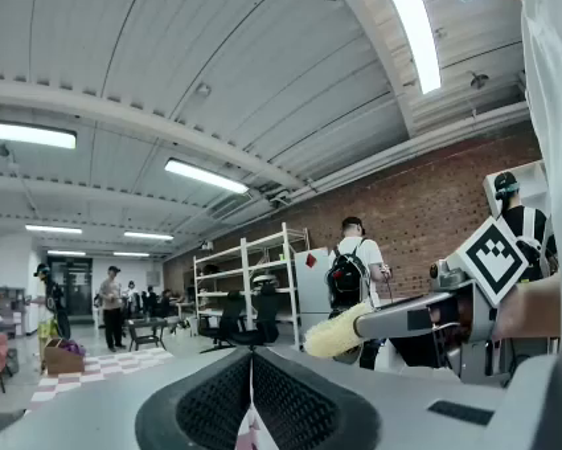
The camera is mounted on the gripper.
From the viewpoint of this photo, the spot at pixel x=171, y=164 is 207 cm away.
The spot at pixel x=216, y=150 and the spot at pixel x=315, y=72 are 138 cm apart.
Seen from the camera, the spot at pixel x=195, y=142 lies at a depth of 208 cm.
